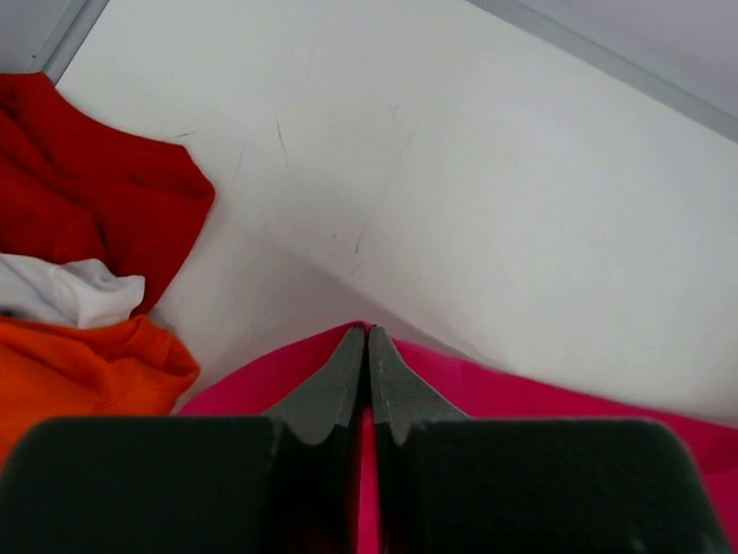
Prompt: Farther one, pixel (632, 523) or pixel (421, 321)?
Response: pixel (421, 321)

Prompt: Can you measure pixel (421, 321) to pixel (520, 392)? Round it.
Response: approximately 4 inches

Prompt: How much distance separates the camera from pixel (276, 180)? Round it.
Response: approximately 14 inches

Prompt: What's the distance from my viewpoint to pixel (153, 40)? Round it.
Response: approximately 14 inches

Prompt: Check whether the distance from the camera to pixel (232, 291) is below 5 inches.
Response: no

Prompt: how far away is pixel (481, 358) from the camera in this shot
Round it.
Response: approximately 14 inches

